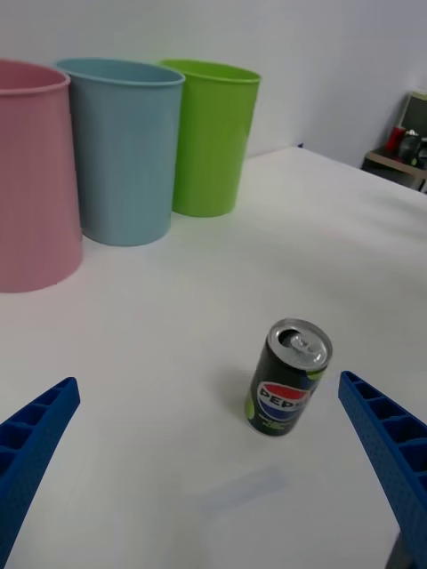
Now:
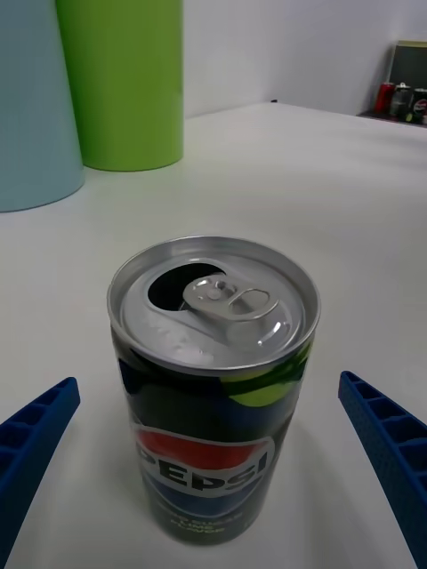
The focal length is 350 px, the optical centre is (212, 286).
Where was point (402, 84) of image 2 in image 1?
[411, 132]
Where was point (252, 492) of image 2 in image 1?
[298, 412]
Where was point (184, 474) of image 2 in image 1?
[279, 400]
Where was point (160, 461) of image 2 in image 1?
[271, 395]
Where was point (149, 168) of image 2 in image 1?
[214, 216]
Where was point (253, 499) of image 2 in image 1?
[297, 416]
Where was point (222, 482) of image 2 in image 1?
[293, 404]
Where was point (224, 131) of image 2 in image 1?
[263, 180]
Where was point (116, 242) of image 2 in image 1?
[203, 278]
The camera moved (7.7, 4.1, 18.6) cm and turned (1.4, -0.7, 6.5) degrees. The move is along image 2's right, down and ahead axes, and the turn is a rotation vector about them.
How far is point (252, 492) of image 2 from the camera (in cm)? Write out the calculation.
Match in image 1: (298, 412)
Lens distortion: small
Without the rotation = (298, 412) rotated by (-1.4, 0.7, -6.5) degrees = (318, 411)
Shift in y = 411 − 492 = -81 px
Pixels from centre = 411 − 286 = 125 px
Depth = (focal length × move down − pixels from centre × move ahead) ÷ shift = (350 × 4.1 − 125 × 18.6) ÷ (-81) = (1435 − 2325) ÷ (-81) = -890 ÷ (-81) = 11.0 cm
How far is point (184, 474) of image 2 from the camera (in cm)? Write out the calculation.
Match in image 1: (279, 400)
Lens distortion: small
Without the rotation = (279, 400) rotated by (-1.4, 0.7, -6.5) degrees = (297, 401)
Shift in x = 297 − 184 = 113 px
Pixels from centre = 297 − 212 = 85 px
Depth = (focal length × move right − pixels from centre × move ahead) ÷ shift = (350 × 7.7 − 85 × 18.6) ÷ 113 = (2695 − 1581) ÷ 113 = 1114 ÷ 113 = 9.9 cm
